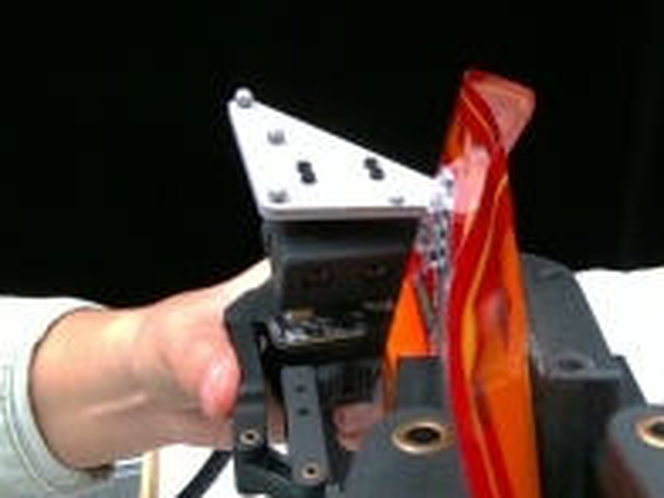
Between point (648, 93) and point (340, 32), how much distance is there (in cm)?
60.5

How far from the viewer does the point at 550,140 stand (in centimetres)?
134.6

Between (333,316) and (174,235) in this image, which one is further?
(174,235)

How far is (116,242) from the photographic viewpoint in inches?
50.79

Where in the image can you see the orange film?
(486, 245)

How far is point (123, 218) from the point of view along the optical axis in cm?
127.5

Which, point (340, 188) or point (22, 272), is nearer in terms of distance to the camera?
point (340, 188)

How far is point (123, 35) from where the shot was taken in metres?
1.160

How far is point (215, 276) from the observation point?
4.420 feet

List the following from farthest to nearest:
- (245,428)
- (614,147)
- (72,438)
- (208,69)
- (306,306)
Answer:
(614,147) → (208,69) → (72,438) → (306,306) → (245,428)

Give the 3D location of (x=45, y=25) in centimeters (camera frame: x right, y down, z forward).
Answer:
(-40.8, -32.5, 114.1)

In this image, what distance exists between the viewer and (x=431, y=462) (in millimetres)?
68

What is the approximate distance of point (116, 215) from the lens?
1272mm

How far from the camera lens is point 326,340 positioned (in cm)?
24.3

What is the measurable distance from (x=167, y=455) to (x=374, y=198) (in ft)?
1.157

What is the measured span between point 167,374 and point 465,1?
42.21 inches

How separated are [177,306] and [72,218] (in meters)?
1.050

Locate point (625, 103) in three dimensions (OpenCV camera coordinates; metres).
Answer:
(0.556, -0.278, 1.339)
